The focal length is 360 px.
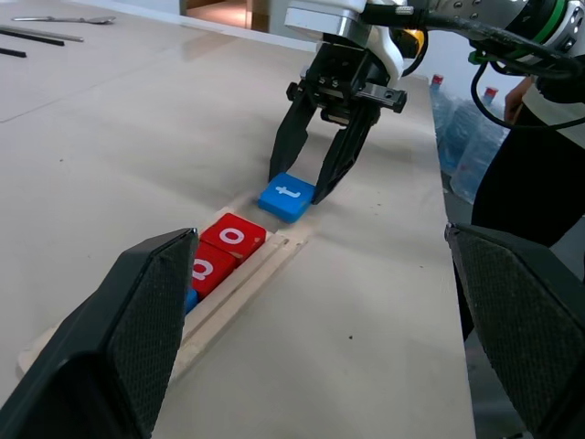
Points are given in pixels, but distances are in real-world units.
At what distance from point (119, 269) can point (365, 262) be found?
0.588 feet

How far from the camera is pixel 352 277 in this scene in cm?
21.8

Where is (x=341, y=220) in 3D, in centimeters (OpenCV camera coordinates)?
(3.6, 0.1, 26.4)

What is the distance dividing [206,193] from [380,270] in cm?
13.4

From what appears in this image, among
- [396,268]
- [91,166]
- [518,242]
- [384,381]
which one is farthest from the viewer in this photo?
[91,166]

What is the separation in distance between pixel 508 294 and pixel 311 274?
0.478 feet

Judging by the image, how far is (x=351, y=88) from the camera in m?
0.233

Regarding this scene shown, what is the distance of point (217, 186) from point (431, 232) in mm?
165

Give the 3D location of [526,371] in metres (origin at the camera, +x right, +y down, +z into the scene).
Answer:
(0.045, 0.030, 0.068)

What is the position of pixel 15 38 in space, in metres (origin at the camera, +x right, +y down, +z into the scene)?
(-0.378, -0.246, 0.485)

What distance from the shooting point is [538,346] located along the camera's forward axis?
6.5 cm

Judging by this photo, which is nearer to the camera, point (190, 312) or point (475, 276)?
point (475, 276)

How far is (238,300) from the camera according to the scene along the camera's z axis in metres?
0.189

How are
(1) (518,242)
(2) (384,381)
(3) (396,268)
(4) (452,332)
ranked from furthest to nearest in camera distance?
(3) (396,268) → (4) (452,332) → (2) (384,381) → (1) (518,242)

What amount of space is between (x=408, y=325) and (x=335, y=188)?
13.6 cm

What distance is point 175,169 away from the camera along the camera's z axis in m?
0.282

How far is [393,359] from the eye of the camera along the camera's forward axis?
6.89 inches

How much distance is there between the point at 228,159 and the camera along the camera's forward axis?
30.7cm

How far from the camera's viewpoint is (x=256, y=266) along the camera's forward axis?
205mm

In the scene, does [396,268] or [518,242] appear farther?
[396,268]

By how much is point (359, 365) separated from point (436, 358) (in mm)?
42

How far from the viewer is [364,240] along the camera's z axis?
249 mm
